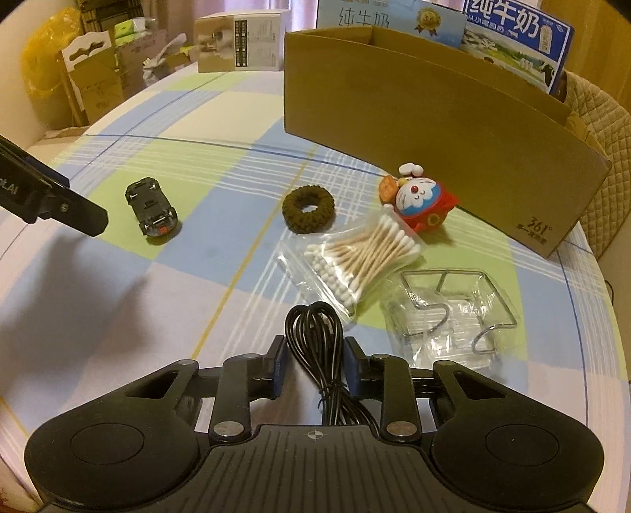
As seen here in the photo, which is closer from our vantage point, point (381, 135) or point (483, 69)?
point (381, 135)

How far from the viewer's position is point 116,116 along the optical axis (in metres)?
0.376

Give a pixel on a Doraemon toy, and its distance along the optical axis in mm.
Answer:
[417,199], 210 mm

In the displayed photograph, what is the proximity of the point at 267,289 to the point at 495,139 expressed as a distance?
0.222m

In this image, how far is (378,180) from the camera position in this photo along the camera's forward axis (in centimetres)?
28.3

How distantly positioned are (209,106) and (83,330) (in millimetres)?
367

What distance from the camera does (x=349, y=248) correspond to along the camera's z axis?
196 mm

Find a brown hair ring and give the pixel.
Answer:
[308, 210]

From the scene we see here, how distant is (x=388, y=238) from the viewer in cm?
20.2

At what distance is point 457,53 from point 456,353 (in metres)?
0.404

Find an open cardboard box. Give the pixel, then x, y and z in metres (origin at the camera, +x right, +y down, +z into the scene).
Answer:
(434, 118), at (0.104, -0.136, 0.219)

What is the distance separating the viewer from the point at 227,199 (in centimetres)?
25.2

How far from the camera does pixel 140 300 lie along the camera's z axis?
182 millimetres

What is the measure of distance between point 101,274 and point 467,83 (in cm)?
33.1

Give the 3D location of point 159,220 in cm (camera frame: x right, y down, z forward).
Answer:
(-12.4, -4.2, 20.9)

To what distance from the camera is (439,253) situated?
0.750 ft

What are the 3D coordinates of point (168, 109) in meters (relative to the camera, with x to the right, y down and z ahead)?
(-0.233, -0.261, 0.377)

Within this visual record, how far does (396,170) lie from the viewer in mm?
284

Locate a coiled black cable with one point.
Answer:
(315,339)

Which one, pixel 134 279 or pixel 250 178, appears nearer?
pixel 134 279

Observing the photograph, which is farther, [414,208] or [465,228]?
[465,228]

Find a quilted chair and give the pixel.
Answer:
(606, 125)
